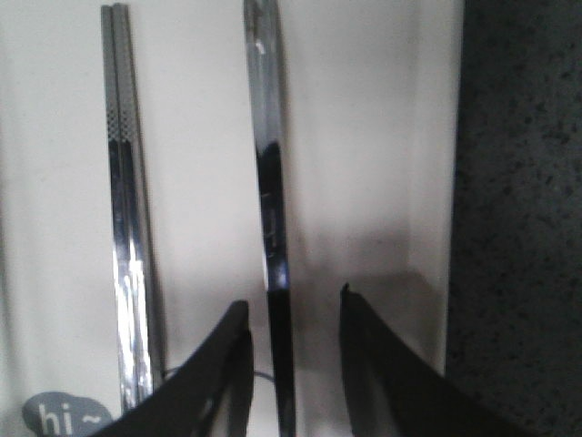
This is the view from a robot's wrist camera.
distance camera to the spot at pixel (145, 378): 14.0 cm
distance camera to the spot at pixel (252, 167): 13.2 cm
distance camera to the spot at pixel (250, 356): 10.0 cm
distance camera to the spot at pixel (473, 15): 12.2 cm
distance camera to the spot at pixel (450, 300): 12.6 cm
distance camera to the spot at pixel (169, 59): 13.5 cm
